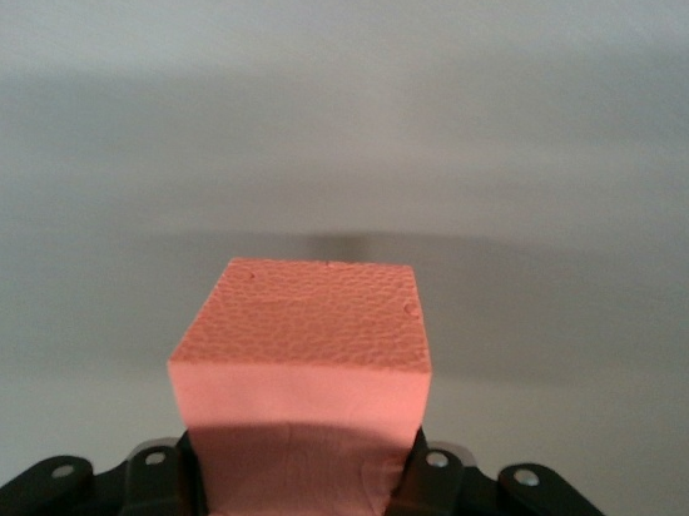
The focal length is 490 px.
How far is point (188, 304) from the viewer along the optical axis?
22.4 centimetres

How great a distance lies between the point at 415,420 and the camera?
113 millimetres

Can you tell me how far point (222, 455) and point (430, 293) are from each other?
0.379 feet

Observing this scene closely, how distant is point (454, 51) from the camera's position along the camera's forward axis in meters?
0.169

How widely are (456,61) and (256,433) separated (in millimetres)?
138

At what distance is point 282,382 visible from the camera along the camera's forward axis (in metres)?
0.109

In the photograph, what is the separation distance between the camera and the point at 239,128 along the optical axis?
0.189m

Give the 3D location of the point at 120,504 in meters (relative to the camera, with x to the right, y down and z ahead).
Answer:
(-0.049, 0.053, 0.105)

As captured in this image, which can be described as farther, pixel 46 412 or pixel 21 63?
pixel 46 412

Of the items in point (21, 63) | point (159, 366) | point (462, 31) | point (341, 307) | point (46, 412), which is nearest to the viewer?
point (341, 307)

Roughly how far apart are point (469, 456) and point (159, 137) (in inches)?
7.66

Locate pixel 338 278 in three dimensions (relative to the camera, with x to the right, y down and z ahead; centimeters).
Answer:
(-0.2, 0.6, 14.5)

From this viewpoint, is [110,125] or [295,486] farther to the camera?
[110,125]

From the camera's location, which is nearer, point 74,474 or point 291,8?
point 74,474

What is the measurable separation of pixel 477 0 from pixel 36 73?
171 millimetres

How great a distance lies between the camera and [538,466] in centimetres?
11.1

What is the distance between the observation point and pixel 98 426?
26.1 centimetres

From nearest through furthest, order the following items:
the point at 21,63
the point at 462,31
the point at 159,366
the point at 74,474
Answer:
the point at 74,474 < the point at 462,31 < the point at 21,63 < the point at 159,366

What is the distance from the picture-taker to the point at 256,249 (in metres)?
0.209

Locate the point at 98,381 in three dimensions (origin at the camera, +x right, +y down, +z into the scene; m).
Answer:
(-0.127, 0.064, 0.249)

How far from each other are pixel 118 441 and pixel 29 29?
0.204 metres

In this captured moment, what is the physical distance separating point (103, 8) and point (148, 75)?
0.091 feet

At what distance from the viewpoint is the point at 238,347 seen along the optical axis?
0.112 meters
